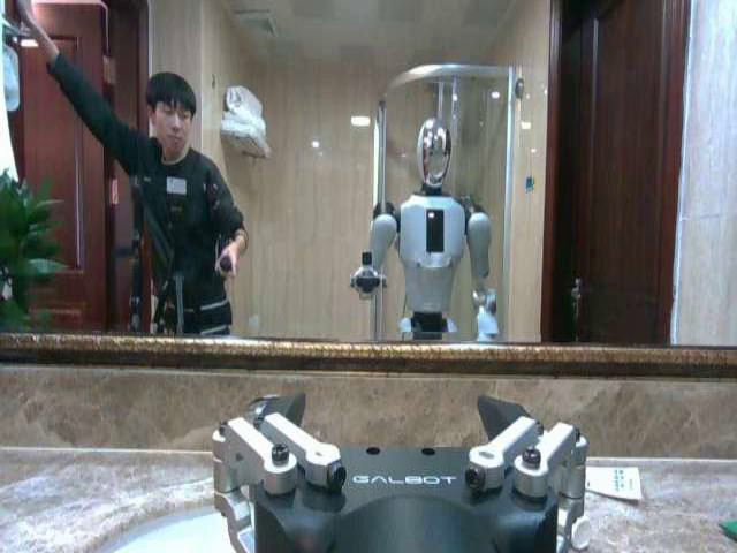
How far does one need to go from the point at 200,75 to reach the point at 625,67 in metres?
1.931

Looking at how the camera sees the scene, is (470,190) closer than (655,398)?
No

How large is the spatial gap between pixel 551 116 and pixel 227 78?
197.7cm

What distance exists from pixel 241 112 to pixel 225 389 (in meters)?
2.217

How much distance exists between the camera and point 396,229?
0.812 metres

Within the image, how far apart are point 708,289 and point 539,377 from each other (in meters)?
0.380

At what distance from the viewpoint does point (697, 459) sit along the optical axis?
0.382m

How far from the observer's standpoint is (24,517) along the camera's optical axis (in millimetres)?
303

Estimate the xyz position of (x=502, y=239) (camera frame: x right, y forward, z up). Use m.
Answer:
(0.438, 1.229, 0.096)

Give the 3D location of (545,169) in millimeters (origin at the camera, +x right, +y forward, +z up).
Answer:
(493, 1044, 227)

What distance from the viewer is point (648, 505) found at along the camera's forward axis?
0.313 metres

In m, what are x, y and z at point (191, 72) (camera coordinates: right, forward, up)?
(-0.949, 1.966, 0.815)

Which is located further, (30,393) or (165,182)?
(165,182)

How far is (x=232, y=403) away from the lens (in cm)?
38.9

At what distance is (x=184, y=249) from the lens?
0.830 meters

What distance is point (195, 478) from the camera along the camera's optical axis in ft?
1.142

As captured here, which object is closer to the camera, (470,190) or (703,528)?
(703,528)

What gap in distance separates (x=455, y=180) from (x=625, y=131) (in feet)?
2.582

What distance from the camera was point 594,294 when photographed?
2.803 ft

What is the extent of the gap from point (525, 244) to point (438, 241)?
0.469 meters

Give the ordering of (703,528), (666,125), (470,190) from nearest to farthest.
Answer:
(703,528), (666,125), (470,190)

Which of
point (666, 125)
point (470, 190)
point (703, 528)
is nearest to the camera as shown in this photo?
point (703, 528)

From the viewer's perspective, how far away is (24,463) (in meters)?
0.373
